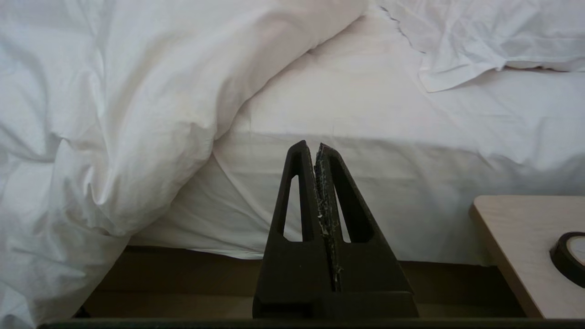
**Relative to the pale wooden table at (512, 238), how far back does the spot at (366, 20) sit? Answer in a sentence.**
Along the optical axis, the spot at (366, 20) is offset behind the pale wooden table at (512, 238) by 42.9 cm.

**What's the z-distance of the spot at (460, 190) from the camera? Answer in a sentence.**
The distance from the camera to the spot at (460, 190) is 39.7 cm.

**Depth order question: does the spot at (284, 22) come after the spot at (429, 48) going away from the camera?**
no

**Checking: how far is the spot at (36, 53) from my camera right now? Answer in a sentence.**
The image puts the spot at (36, 53) at a depth of 41.3 cm.

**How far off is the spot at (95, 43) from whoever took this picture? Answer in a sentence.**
The depth of the spot at (95, 43) is 38.9 cm.

